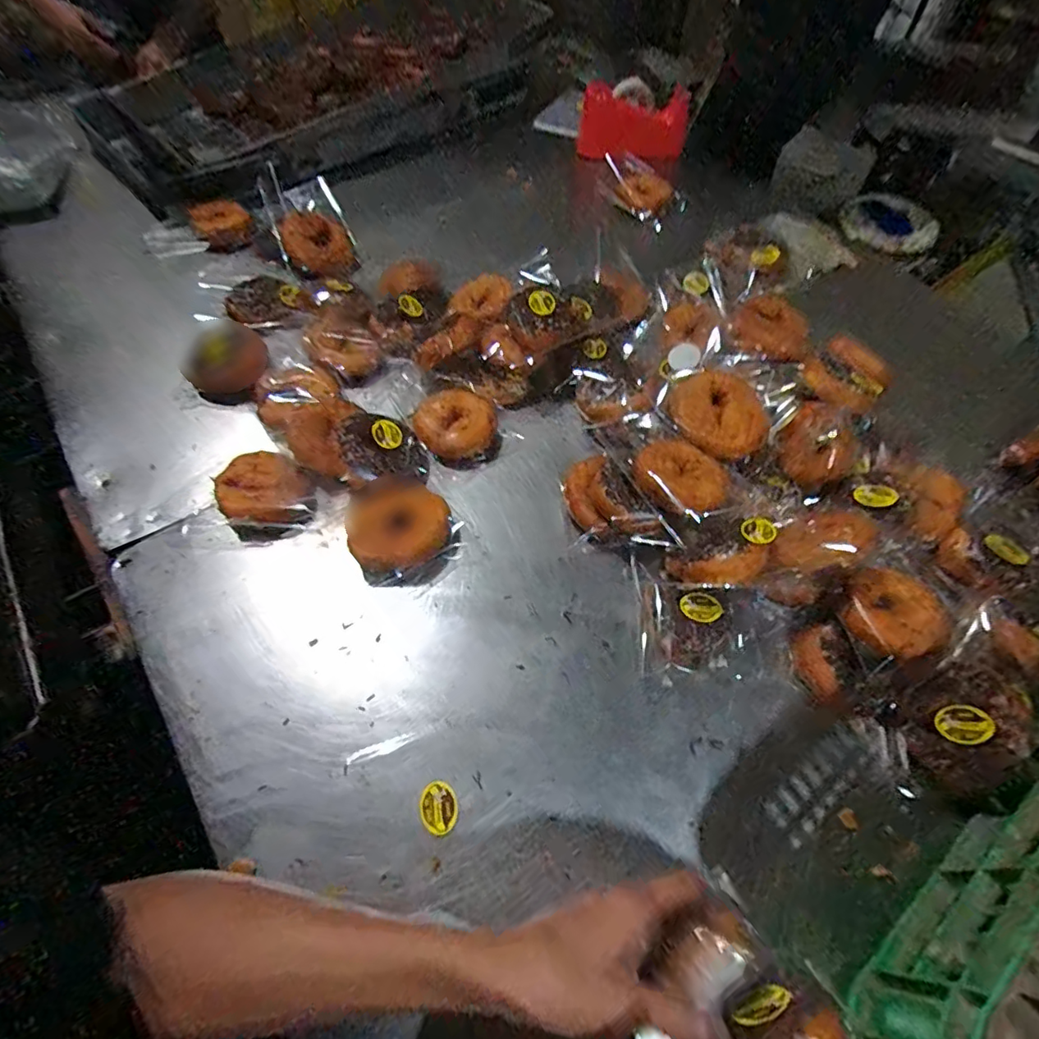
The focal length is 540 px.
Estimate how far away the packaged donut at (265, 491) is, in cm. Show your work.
Opposite edges: (213, 496), (315, 496)
True span ≈ 11.3 cm
Span in the image = 315 - 213 = 102 px
Depth = focal length · true span / span in the image = 540 · 11.3 / 102 = 59.8 cm
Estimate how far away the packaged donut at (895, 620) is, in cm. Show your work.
Opposite edges: (839, 614), (948, 614)
True span ≈ 10.2 cm
Span in the image = 948 - 839 = 109 px
Depth = focal length · true span / span in the image = 540 · 10.2 / 109 = 50.5 cm
